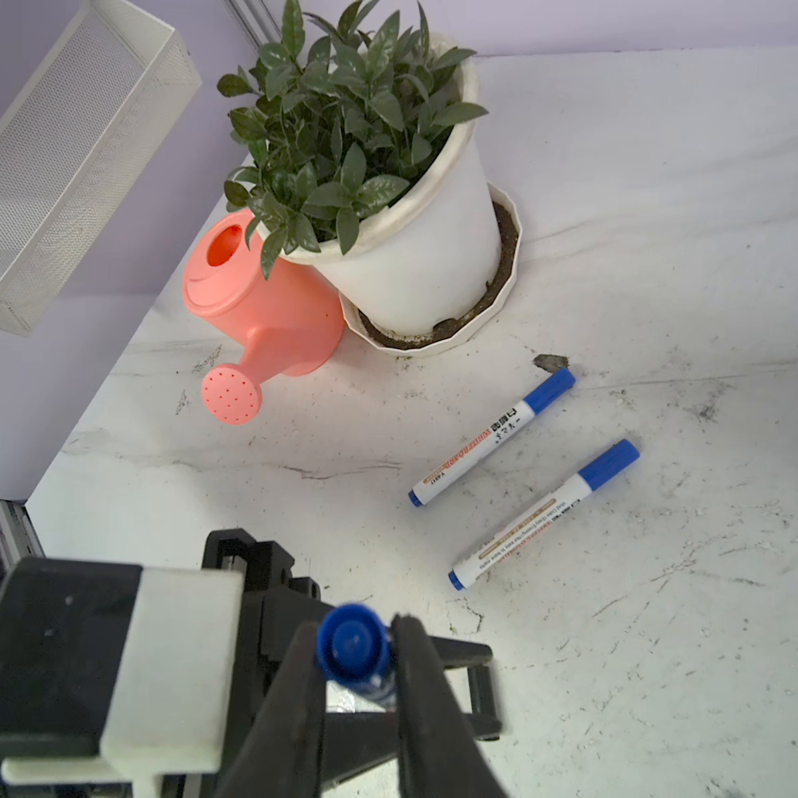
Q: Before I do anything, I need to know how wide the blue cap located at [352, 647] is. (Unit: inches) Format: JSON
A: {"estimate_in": 0.5}
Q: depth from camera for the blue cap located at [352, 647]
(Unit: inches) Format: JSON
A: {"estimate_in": 3.1}
